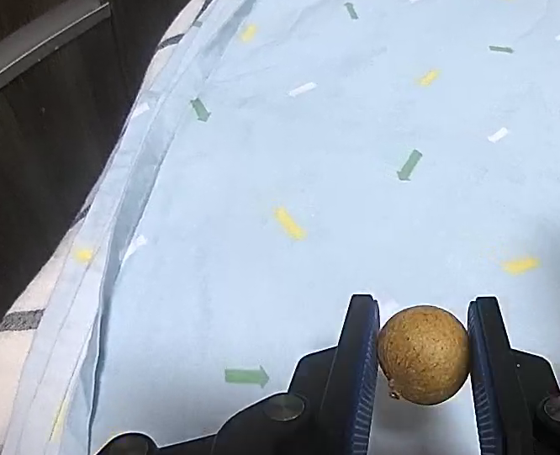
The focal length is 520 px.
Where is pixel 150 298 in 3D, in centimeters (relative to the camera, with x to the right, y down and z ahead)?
(-4.7, 2.5, 18.0)

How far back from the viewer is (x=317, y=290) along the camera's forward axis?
183 mm

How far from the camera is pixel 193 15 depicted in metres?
0.28

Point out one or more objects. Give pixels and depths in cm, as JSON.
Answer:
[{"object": "small brown fruit", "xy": [423, 354], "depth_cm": 10.3}]

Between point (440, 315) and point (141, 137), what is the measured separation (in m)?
0.15

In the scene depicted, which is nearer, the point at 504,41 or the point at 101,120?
the point at 504,41

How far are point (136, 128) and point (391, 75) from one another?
0.413 feet

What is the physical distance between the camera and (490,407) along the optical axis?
0.254ft

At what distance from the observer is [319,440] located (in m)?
0.08

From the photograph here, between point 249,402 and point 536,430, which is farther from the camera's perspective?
point 249,402

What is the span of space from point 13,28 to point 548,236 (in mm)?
395

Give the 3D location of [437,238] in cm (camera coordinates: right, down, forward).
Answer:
(6.1, 0.5, 19.4)

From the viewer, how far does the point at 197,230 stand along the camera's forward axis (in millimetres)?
195

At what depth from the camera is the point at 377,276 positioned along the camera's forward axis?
0.19 meters

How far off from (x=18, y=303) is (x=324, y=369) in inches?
5.70

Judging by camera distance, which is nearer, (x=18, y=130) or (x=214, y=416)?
(x=214, y=416)

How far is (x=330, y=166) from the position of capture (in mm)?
212

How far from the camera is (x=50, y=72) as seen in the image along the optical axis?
0.40m
